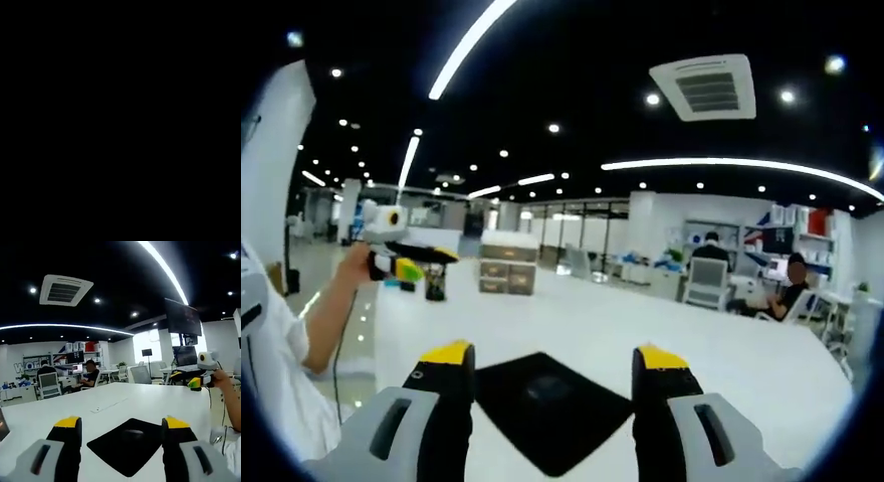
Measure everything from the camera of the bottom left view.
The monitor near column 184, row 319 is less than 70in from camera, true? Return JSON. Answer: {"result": true}
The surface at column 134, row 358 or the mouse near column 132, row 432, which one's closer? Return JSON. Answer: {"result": "mouse near column 132, row 432"}
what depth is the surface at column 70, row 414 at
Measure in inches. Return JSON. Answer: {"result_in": 20.4}
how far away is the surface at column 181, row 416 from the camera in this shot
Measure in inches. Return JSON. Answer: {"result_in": 14.5}
